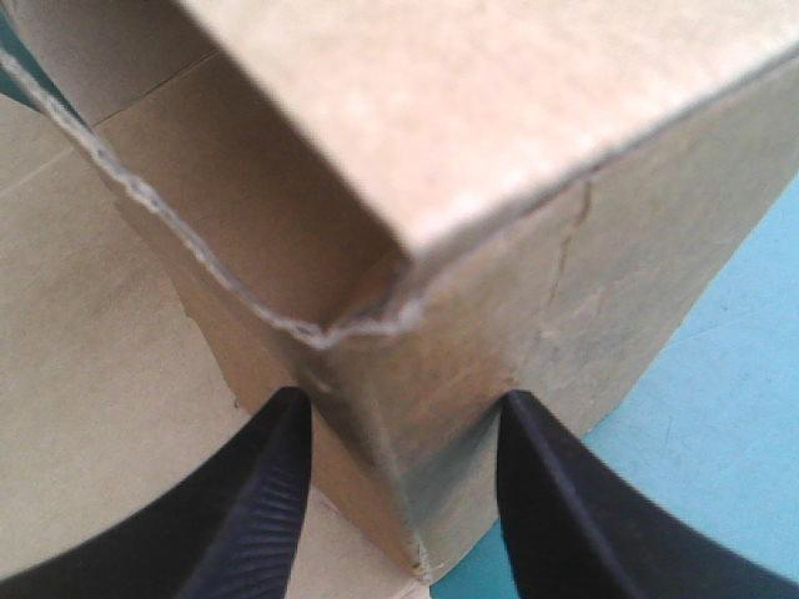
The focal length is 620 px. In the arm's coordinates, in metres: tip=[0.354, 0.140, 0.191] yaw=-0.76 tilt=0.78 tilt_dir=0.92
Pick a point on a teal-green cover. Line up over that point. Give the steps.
Teal-green cover: pixel (712, 413)
Where the gripper would land: (405, 432)
Offset right in the picture ≈ 0.105 m
Offset up in the picture ≈ 0.027 m
Picture right, in the arm's axes = (cos(yaw), sin(yaw)) = (cos(-0.76), sin(-0.76)) = (0.725, -0.689)
Picture up, in the arm's axes = (-sin(yaw), cos(yaw)) = (0.689, 0.725)
Move = offset right * picture right + offset up * picture up = 0.105 * (0.725, -0.689) + 0.027 * (0.689, 0.725) = (0.095, -0.053) m
Goal = tip + move = (0.354, 0.140) + (0.095, -0.053) = (0.449, 0.087) m
Length of the move = sqrt(0.095^2 + (-0.053)^2) = 0.109 m
Lined up before the move (within 0.02 m)? 0.109 >= 0.02, so no
